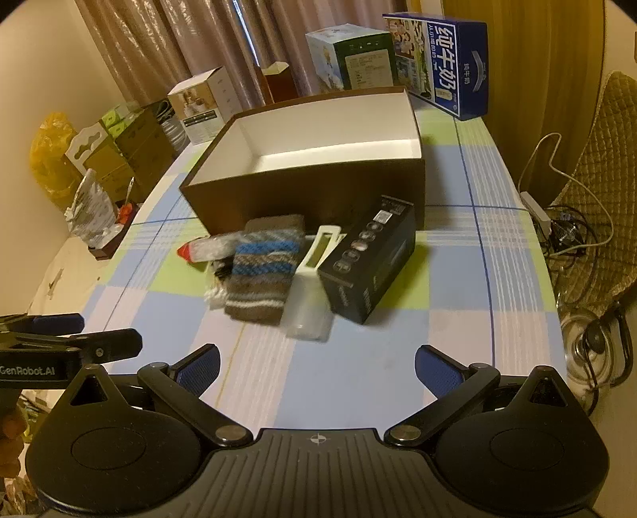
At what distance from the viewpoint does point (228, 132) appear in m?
0.504

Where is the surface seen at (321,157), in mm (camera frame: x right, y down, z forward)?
(6, -226, 541)

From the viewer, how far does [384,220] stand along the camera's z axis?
308 mm

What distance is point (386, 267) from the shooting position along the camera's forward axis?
314mm

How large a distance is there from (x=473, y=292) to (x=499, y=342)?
6.9 centimetres

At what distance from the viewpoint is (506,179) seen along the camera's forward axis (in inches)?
15.84

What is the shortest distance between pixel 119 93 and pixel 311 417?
7.222 ft

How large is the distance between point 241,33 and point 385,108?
123.1 centimetres

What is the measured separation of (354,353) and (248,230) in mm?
217

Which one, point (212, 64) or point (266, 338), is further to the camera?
point (212, 64)

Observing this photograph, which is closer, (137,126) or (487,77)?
(487,77)

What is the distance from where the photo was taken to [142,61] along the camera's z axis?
123.0 cm

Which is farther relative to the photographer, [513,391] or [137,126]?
[137,126]

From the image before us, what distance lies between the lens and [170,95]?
2.002 ft

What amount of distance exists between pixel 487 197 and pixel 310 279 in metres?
0.297

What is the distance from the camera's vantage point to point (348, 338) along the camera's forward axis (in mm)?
323

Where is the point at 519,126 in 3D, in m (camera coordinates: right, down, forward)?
(0.575, -0.427, 0.626)

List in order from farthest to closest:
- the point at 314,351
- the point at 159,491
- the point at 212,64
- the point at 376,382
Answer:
the point at 212,64, the point at 314,351, the point at 376,382, the point at 159,491

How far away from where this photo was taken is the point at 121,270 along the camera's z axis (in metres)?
0.509

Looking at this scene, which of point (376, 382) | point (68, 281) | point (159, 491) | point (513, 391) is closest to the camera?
point (159, 491)

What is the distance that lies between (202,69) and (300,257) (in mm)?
1587

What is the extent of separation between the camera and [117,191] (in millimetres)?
1136

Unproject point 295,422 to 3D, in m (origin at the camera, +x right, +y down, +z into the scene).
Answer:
(-0.024, 0.151, 0.279)
